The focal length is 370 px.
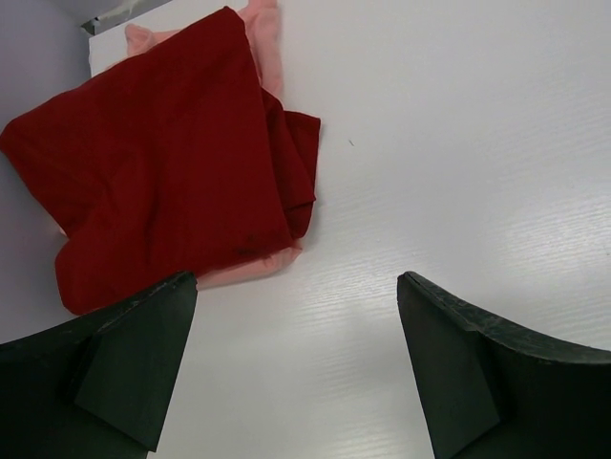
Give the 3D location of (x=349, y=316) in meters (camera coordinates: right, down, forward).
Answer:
(0.035, 0.068, 0.311)

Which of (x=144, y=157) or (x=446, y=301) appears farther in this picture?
(x=144, y=157)

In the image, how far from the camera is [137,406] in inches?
3.99

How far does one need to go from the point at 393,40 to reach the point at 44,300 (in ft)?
1.33

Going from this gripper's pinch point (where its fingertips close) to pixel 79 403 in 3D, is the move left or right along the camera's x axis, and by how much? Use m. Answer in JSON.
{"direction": "left", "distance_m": 0.041}

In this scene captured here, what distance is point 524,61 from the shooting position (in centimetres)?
30.9

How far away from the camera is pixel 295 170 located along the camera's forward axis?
317mm

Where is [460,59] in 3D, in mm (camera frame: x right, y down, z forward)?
(134, -153, 325)

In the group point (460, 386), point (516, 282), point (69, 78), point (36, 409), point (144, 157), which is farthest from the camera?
point (69, 78)

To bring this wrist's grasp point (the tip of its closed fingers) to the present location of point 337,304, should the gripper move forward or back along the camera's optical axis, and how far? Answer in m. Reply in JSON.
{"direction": "forward", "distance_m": 0.166}

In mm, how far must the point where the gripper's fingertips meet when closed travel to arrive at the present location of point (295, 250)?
178

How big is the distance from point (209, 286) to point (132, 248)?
76 millimetres

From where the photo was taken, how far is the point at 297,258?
1.092 feet

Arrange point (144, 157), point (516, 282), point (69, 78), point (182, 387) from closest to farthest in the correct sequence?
point (516, 282), point (144, 157), point (182, 387), point (69, 78)

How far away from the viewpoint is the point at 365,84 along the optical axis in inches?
13.61

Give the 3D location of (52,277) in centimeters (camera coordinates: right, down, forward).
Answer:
(-24.6, 4.1, 35.6)

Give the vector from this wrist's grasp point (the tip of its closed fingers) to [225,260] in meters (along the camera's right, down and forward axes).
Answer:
(-0.060, 0.004, 0.149)

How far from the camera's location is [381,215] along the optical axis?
0.32 m

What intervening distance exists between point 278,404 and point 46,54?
18.03 inches

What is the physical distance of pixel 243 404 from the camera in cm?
32.2

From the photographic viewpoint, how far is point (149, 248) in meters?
0.31

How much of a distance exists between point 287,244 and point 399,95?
0.17m

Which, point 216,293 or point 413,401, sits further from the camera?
point 216,293

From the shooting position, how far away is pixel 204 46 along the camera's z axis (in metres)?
0.31

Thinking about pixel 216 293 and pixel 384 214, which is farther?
pixel 216 293

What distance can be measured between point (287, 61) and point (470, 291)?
276 millimetres
